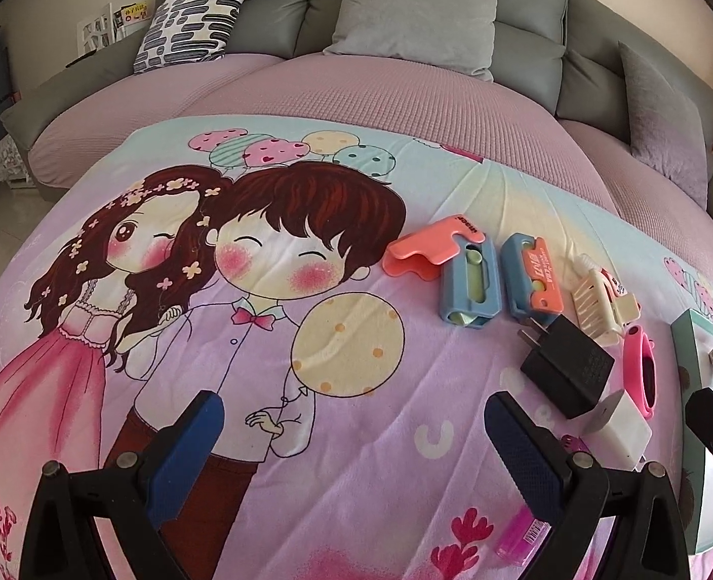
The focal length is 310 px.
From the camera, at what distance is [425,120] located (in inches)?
14.56

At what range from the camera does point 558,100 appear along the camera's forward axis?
0.64 m

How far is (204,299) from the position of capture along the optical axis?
0.18m

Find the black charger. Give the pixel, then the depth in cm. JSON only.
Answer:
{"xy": [569, 370], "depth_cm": 14.0}

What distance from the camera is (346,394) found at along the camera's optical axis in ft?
0.49

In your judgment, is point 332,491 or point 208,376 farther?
point 208,376

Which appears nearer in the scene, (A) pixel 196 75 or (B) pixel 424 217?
(B) pixel 424 217

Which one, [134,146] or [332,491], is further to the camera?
[134,146]

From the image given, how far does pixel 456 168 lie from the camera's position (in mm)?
279

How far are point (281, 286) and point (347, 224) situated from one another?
0.214 feet

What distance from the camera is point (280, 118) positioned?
33.7cm

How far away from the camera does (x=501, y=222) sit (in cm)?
23.6

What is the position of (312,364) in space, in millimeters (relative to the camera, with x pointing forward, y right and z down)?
(160, -23, 39)

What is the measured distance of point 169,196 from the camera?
0.22m

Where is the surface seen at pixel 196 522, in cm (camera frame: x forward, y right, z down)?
(10.1, -7.5, 10.7)

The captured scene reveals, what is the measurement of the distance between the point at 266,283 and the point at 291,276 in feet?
0.05

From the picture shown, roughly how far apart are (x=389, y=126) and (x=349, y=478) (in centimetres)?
37.4

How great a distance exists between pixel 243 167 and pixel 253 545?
27.3 centimetres
